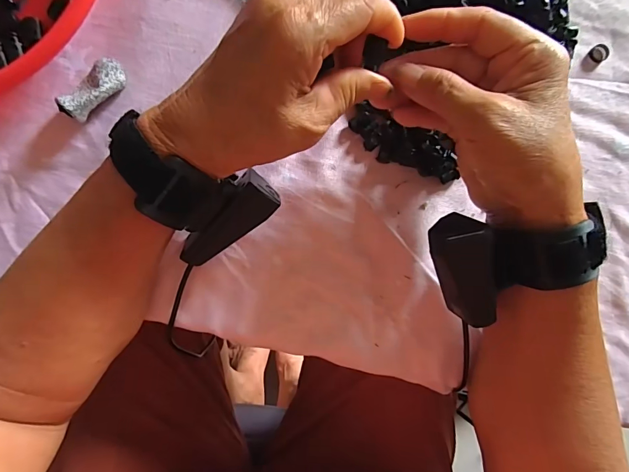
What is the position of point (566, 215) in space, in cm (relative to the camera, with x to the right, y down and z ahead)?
(13.7, -1.1, 21.1)

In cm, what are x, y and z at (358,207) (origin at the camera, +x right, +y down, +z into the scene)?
(3.3, -2.1, 28.8)

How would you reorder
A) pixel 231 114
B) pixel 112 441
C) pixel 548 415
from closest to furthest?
pixel 231 114, pixel 548 415, pixel 112 441

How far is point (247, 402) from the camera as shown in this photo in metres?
0.62

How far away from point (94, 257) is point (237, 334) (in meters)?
0.12

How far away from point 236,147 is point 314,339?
6.09 inches

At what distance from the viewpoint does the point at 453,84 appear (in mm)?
211

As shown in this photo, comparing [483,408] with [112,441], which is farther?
[112,441]

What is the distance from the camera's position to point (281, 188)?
0.921ft

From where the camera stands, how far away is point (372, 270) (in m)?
0.29

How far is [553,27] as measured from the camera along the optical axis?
279mm

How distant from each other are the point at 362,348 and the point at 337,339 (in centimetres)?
2.1

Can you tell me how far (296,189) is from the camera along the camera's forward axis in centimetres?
28.2

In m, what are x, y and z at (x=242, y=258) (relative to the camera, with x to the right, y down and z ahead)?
(-0.052, 0.016, 0.283)

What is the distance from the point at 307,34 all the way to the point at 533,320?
0.21 metres

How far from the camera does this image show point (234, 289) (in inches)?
11.20

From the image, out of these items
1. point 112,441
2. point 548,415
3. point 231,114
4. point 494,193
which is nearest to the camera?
point 231,114

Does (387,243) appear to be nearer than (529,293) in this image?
No

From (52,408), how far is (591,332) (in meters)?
0.33

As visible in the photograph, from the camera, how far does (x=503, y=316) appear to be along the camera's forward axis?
0.836ft

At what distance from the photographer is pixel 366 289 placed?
29.0 cm

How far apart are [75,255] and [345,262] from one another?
171 mm

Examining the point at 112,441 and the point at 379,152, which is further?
the point at 112,441
